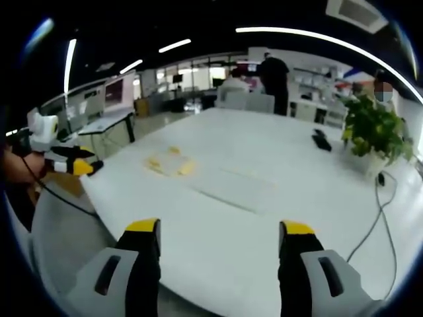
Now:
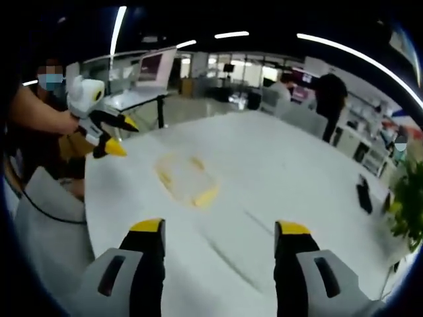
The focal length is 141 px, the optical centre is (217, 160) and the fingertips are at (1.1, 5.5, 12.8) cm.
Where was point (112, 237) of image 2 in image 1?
[125, 219]
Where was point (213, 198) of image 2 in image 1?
[193, 167]
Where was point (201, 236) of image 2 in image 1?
[192, 190]
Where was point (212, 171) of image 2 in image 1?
[188, 154]
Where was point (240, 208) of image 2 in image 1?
[217, 168]
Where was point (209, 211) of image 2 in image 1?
[193, 175]
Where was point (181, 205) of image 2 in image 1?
[170, 177]
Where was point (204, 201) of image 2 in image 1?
[188, 170]
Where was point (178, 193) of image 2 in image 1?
[166, 172]
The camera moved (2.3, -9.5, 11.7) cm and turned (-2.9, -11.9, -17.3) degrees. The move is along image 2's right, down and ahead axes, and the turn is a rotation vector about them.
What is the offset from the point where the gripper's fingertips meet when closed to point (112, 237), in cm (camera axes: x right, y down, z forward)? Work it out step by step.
Same point in image 1: (125, 219)
Lens distortion: too large to triangulate
Estimated depth: about 18.8 cm
Right of the camera: about -20.6 cm
Down from the camera: about 15.1 cm
From the fingertips = (right, down, depth) - fingertips = (-20.6, 15.1, 18.8) - (1.1, 5.5, 12.8) = (-21.7, 9.6, 6.0) cm
Between the fingers? no
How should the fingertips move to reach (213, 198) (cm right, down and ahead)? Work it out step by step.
Same point in image 1: (193, 167)
Lens distortion: small
Corrected for the turn = (193, 167) rotated by (2.9, 11.9, 17.3) degrees = (222, 157)
Parallax in y = 157 - 198 = -41 px
Pixels from centre = 157 - 160 = -3 px
Depth = (focal length * move down - pixels from centre * move ahead) / parallax = (141 * (-9.5) - (-3) * 11.7) / (-41) = (-1339.5 - (-35.1)) / (-41) = -1304.4 / (-41) = 31.8 cm
Right of the camera: about -0.9 cm
Down from the camera: about 8.7 cm
From the fingertips = (right, down, depth) - fingertips = (-0.9, 8.7, 31.8) - (1.1, 5.5, 12.8) = (-2.0, 3.2, 19.0) cm
Between the fingers? no
